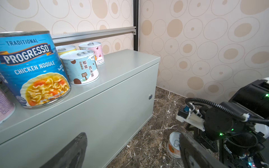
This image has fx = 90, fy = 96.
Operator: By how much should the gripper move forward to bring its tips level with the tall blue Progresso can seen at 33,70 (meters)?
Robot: 0.077 m
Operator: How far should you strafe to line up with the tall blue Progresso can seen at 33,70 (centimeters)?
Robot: Left 15.1 cm
